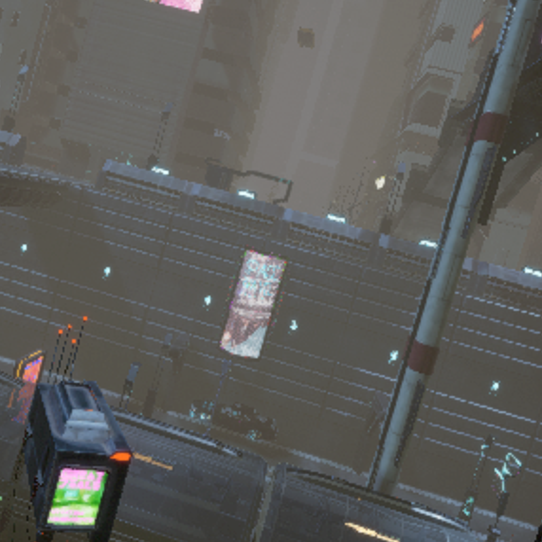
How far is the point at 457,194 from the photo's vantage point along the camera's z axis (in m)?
24.3

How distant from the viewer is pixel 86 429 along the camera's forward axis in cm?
925

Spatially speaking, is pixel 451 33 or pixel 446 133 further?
pixel 451 33

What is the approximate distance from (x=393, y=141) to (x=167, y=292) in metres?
34.2

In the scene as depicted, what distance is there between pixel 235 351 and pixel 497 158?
65.5ft

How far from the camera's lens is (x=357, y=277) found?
37029 mm

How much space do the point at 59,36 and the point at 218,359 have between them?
32.3 meters

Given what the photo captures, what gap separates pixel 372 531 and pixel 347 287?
60.0ft

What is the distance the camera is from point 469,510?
3338 cm

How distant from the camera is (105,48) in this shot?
4712 centimetres

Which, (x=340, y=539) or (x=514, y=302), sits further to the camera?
(x=514, y=302)

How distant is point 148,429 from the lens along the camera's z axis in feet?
69.7

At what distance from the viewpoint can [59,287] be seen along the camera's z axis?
37527mm

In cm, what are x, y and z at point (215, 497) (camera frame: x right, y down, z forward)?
(-202, 761, 2095)

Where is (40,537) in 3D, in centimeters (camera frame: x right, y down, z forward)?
(-386, 438, 998)

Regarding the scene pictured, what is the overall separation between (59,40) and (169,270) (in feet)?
87.3

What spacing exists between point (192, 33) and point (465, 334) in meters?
30.3

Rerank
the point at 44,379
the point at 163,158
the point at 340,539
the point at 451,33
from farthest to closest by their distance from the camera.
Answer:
1. the point at 451,33
2. the point at 163,158
3. the point at 44,379
4. the point at 340,539

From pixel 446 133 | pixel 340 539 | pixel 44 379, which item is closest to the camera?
pixel 340 539

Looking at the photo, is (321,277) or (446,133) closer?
(446,133)

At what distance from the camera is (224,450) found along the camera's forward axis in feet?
69.8

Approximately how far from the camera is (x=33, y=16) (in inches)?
1909

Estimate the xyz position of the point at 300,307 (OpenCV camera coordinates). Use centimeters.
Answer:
(156, 213, 3728)
